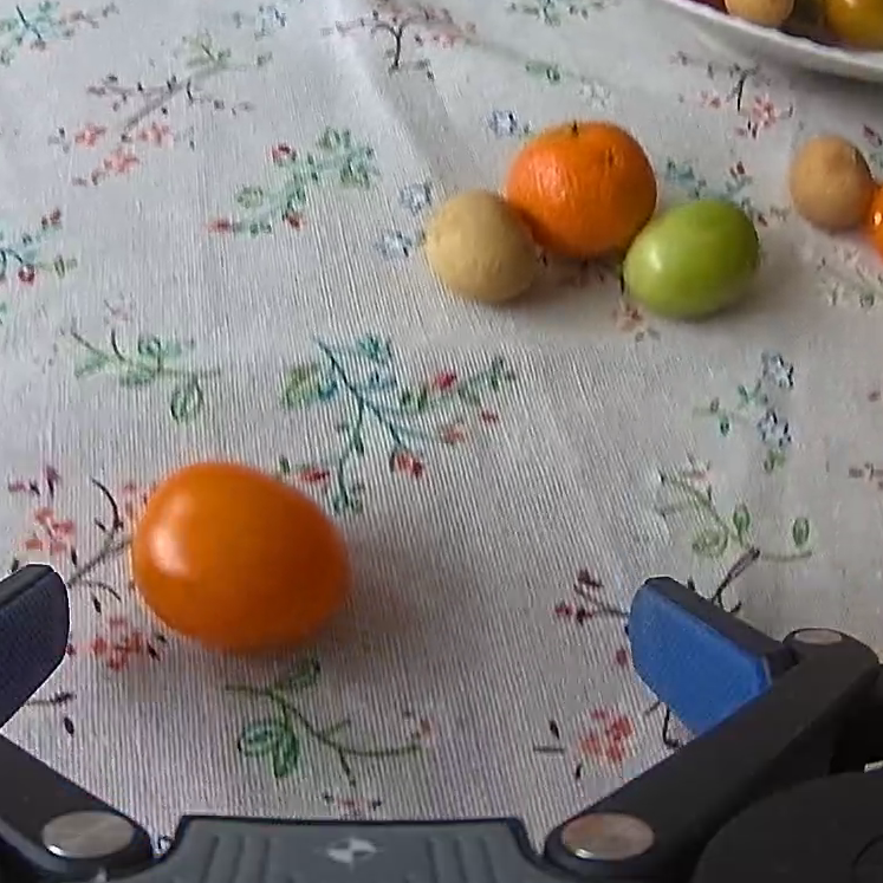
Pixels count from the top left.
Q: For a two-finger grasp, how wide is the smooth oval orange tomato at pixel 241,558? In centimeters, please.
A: 4 cm
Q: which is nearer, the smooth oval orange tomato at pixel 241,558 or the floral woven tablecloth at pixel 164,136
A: the smooth oval orange tomato
